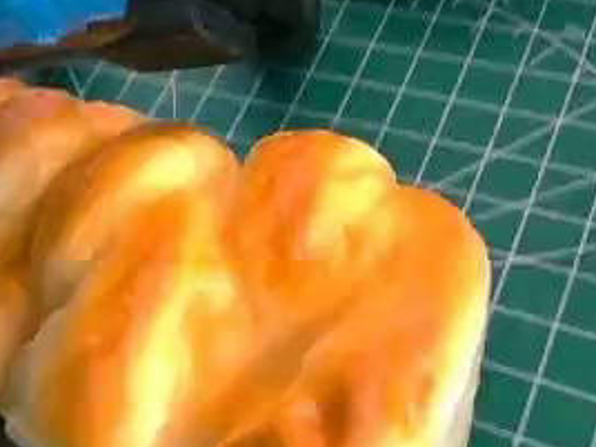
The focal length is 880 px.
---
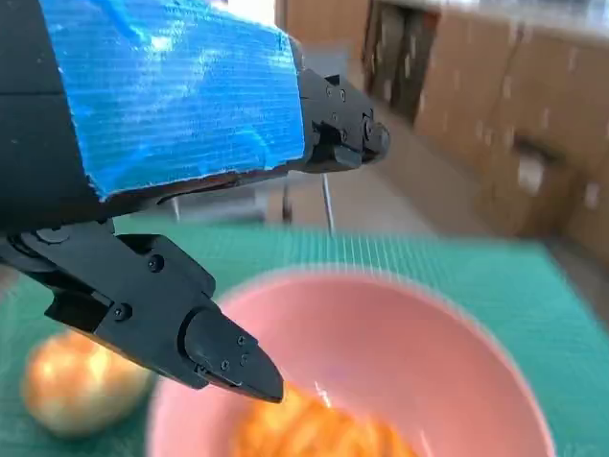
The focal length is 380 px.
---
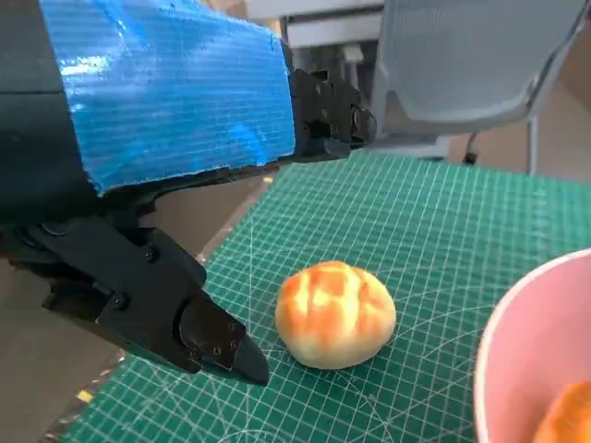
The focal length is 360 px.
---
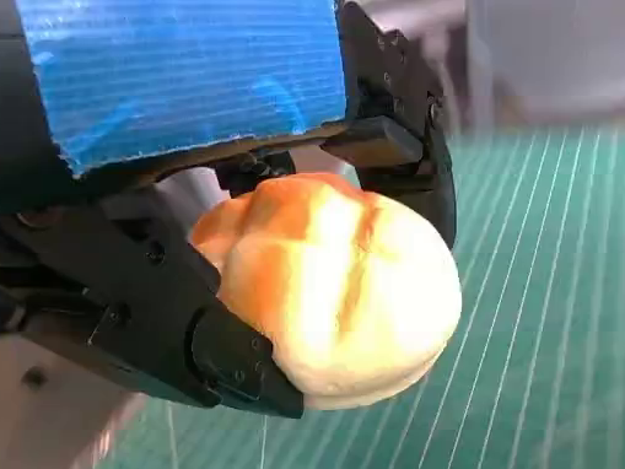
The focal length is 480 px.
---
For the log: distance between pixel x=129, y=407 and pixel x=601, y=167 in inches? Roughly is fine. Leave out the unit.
12
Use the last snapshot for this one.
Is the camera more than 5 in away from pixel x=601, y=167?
yes
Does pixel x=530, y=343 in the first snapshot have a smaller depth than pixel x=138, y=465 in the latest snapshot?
yes
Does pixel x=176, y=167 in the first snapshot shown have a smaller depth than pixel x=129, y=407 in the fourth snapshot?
yes
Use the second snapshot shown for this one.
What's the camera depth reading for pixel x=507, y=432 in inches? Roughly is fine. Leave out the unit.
9
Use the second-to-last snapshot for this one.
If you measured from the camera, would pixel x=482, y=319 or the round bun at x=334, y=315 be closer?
round bun at x=334, y=315
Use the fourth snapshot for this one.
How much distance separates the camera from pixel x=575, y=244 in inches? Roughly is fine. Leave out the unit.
10
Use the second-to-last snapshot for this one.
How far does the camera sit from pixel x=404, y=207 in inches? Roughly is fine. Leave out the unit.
13
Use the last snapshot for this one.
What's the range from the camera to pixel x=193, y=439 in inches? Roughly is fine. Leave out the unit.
9
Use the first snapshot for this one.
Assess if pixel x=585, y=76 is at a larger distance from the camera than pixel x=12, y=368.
yes
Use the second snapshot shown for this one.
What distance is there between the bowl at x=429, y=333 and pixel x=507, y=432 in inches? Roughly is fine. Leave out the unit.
3
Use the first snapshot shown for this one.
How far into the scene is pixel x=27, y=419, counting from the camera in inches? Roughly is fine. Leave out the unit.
4
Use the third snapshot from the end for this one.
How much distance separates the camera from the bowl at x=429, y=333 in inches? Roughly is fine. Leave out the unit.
11
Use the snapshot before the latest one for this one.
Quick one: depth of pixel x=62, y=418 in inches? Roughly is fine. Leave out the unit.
9
